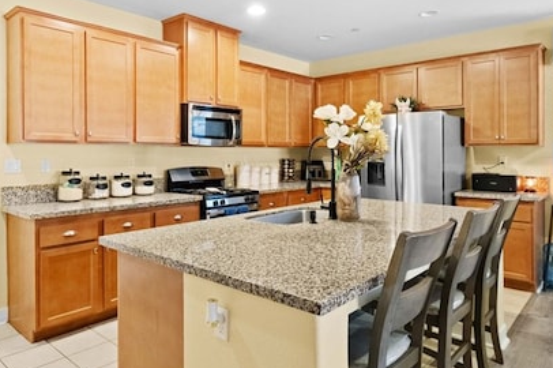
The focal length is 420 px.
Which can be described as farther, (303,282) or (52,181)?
(52,181)

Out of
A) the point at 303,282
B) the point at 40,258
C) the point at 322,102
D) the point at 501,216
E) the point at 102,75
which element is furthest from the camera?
the point at 322,102

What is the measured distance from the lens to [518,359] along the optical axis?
282cm

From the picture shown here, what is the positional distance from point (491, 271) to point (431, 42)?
3.33 meters

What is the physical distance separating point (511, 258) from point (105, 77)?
409cm

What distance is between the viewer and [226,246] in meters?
1.78

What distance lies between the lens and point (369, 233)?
210 centimetres

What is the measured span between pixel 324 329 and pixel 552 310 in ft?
11.0

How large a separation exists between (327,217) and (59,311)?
6.65 feet

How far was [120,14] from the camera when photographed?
12.6 feet

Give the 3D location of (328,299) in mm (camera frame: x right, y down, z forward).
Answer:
(139, 310, 1177)

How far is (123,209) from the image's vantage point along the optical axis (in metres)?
3.25

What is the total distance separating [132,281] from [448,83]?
4.13 meters

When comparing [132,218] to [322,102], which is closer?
[132,218]

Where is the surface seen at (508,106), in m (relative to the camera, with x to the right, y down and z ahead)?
(2.36, -0.80, 4.38)

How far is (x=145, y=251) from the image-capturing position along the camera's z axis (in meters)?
1.68

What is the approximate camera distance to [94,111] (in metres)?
3.43

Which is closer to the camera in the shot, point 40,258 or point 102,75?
point 40,258

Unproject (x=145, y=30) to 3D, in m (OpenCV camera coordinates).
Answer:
(-1.32, -1.54, 4.05)

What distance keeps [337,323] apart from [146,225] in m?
2.51

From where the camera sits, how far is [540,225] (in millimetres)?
4286

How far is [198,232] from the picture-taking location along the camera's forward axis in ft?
6.76

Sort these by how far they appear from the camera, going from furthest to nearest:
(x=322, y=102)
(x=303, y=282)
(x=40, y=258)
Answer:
1. (x=322, y=102)
2. (x=40, y=258)
3. (x=303, y=282)
